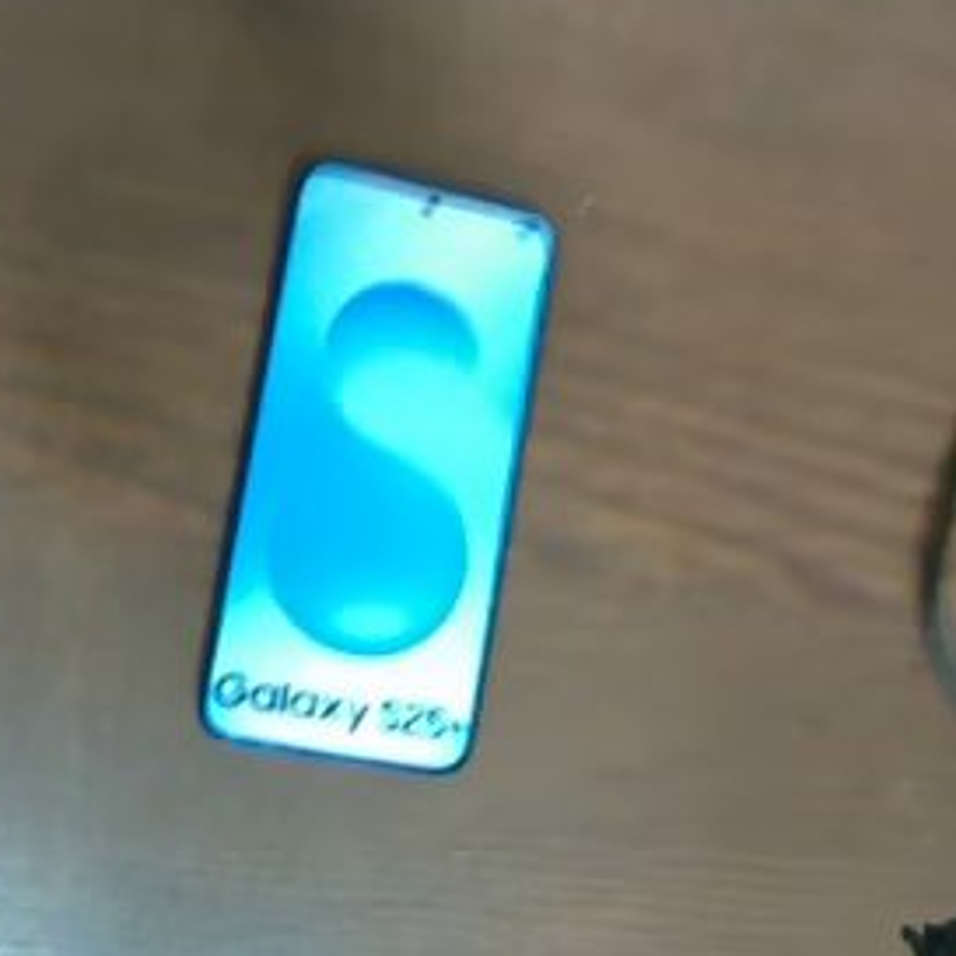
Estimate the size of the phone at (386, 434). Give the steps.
Real size ≈ 15.6 cm
Edge pixels: (330, 754), (430, 185)
Size in pixels = √((430 - 330)² + (754 - 185)²) = 578 px
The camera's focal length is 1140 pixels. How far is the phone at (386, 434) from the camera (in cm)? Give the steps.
Distance = focal length × real size / size in pixels = 1140 × 15.6 / 578 = 30.8 cm
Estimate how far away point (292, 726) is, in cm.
29.9
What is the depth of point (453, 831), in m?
0.316
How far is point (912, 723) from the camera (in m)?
0.348
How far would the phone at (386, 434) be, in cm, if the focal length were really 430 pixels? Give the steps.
Distance = focal length × real size / size in pixels = 430 × 15.6 / 578 = 11.6 cm
